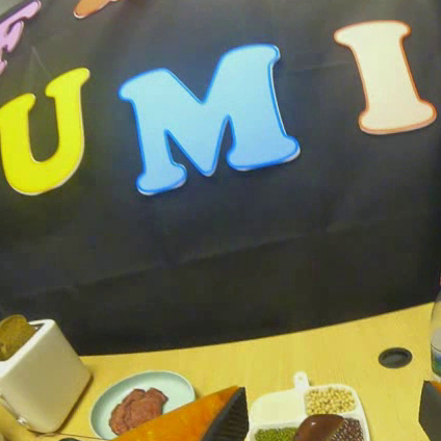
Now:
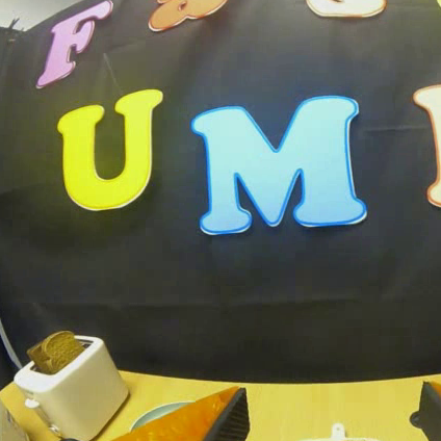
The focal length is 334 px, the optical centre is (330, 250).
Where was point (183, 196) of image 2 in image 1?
[118, 163]
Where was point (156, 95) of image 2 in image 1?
[83, 73]
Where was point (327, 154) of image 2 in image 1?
[252, 98]
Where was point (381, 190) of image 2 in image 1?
[311, 126]
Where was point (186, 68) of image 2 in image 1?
[111, 44]
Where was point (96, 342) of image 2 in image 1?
[47, 323]
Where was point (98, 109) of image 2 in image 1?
[29, 97]
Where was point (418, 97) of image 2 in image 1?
[339, 36]
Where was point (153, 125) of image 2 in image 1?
[82, 101]
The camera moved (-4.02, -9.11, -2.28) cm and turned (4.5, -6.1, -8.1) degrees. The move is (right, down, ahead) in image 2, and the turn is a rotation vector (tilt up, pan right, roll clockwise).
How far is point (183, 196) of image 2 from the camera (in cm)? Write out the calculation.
Same point in image 1: (118, 163)
Lens distortion: too large to triangulate
Depth ≈ 68.0 cm
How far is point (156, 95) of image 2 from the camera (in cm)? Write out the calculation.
Same point in image 1: (83, 73)
Lens distortion: too large to triangulate
Depth ≈ 63.8 cm
